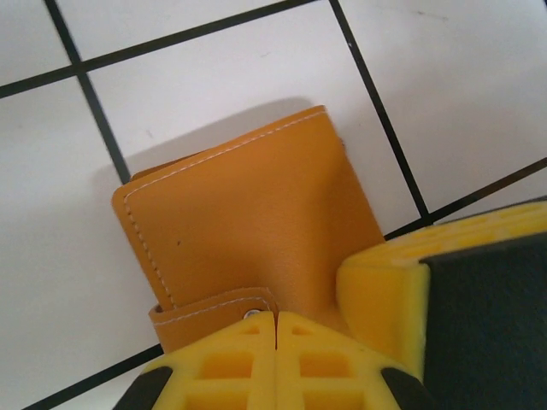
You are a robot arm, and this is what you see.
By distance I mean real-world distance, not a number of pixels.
**Question:** how far the spot at (225, 315) from the spot at (232, 60)
Use a full sentence.
**Answer:** The spot at (232, 60) lies at a distance from the spot at (225, 315) of about 91 mm.

**Question:** Calculate the distance from the spot at (445, 190) to the spot at (438, 58). Use a full sentence.
**Answer:** In the real scene, the spot at (445, 190) and the spot at (438, 58) are separated by 56 mm, point to point.

**Question:** Distance between the spot at (220, 111) and the spot at (482, 144) please
Use a full sentence.
**Answer:** The real-world distance between the spot at (220, 111) and the spot at (482, 144) is approximately 110 mm.

**Question:** At what distance from the camera does the spot at (220, 111) appear? Use a full sentence.
**Answer:** Along the camera's viewing axis, the spot at (220, 111) is 124 mm out.

